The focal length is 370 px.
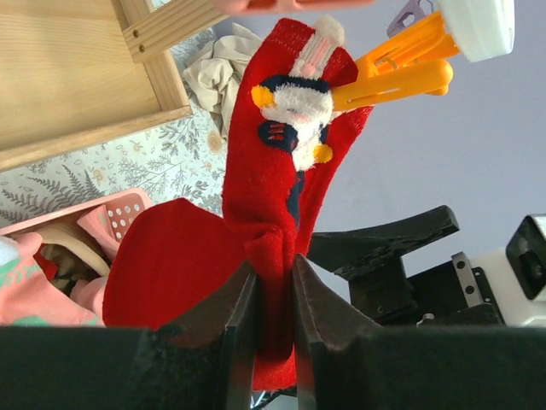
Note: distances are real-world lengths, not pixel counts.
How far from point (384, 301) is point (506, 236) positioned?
55.9cm

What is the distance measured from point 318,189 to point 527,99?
0.633 meters

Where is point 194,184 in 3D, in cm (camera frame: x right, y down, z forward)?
(-13.5, -3.6, 63.1)

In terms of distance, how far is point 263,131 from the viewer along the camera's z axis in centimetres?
13.8

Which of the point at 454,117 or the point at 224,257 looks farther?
the point at 454,117

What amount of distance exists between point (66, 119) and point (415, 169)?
0.610 meters

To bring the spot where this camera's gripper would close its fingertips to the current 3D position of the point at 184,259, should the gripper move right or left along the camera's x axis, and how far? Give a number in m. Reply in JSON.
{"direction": "left", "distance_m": 0.040}

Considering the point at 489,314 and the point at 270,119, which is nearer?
the point at 270,119

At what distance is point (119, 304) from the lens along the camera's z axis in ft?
0.562

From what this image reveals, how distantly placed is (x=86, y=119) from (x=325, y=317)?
48.3cm

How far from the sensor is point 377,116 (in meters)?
0.730

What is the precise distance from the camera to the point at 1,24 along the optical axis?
1.324ft

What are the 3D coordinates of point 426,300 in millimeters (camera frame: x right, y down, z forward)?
(114, 70, 266)

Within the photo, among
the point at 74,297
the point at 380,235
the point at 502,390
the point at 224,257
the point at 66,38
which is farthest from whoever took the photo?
the point at 66,38

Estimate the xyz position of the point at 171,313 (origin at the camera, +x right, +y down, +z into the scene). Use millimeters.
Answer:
(-43, 46, 157)

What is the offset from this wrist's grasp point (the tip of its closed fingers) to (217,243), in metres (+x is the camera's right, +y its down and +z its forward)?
(-0.025, -0.004, 0.004)

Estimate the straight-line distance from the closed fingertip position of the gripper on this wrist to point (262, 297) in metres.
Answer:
0.033

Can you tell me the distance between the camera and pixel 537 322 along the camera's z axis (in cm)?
21.7

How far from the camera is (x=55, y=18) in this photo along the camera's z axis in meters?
0.455

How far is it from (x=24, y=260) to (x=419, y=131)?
66.0cm

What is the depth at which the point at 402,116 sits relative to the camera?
0.708 metres

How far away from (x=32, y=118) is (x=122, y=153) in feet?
0.392

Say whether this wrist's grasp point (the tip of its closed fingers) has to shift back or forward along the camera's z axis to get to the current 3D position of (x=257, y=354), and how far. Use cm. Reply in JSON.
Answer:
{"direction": "back", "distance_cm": 3.2}

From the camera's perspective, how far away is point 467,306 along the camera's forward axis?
0.785 feet

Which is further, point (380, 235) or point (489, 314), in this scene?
point (380, 235)

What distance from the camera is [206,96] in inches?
25.45

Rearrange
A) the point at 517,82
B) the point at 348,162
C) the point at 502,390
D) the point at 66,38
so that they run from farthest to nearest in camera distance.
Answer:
1. the point at 348,162
2. the point at 517,82
3. the point at 66,38
4. the point at 502,390
